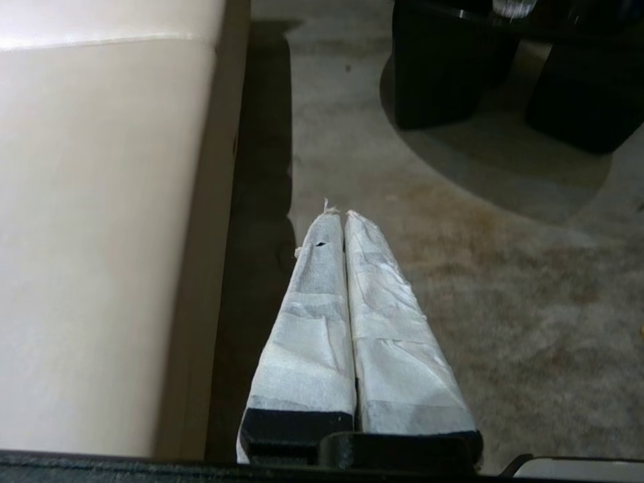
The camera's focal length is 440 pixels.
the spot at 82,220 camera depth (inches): 16.5
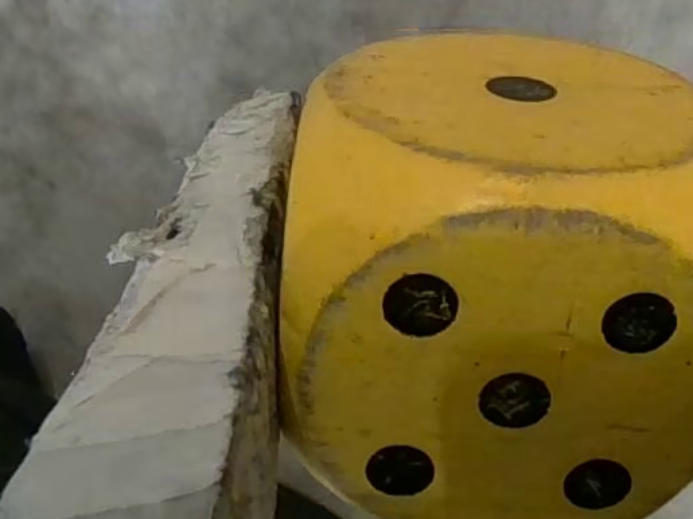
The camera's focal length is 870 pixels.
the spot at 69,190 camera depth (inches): 22.4
